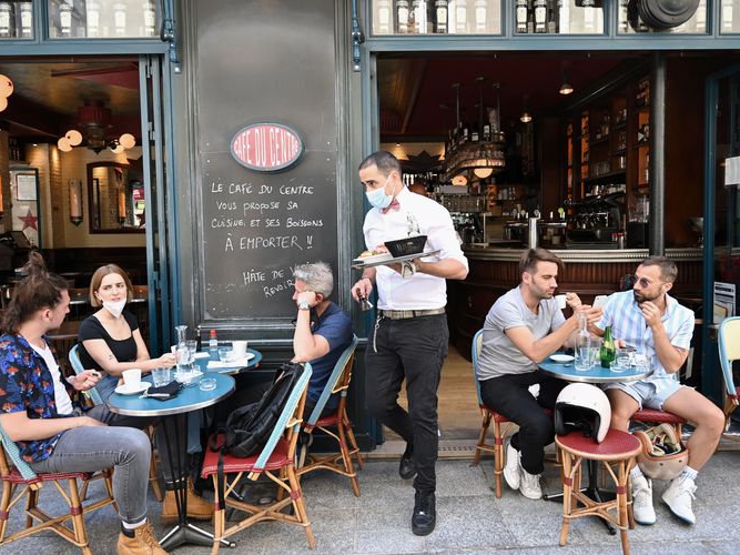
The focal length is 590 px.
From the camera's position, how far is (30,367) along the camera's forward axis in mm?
2546

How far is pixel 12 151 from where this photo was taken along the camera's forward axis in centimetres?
1066

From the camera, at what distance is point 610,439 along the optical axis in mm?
2908

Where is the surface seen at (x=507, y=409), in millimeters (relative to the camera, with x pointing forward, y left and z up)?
(3215, -752, -719)

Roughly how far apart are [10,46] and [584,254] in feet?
15.9

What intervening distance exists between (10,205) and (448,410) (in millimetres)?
9246

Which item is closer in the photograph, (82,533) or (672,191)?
(82,533)

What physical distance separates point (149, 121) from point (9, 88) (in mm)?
3058

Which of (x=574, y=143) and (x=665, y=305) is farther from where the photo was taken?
(x=574, y=143)

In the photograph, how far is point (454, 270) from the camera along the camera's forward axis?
9.50ft

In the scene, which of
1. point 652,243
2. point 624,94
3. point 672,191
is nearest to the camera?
point 652,243

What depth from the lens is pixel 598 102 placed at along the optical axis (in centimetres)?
900

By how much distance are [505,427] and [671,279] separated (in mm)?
1755

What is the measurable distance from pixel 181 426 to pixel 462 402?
295cm

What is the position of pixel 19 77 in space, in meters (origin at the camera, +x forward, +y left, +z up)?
(7.82, 4.68, 2.67)

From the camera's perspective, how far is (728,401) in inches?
146

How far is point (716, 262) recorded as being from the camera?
4646mm

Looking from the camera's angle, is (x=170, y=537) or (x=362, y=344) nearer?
(x=170, y=537)

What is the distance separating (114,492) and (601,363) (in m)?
2.51

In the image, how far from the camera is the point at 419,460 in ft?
9.92

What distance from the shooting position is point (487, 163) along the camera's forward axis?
28.6 ft

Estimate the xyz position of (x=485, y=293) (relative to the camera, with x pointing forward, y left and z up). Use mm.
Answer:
(6534, -1282, -179)

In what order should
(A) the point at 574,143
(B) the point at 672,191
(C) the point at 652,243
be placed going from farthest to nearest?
(A) the point at 574,143
(B) the point at 672,191
(C) the point at 652,243
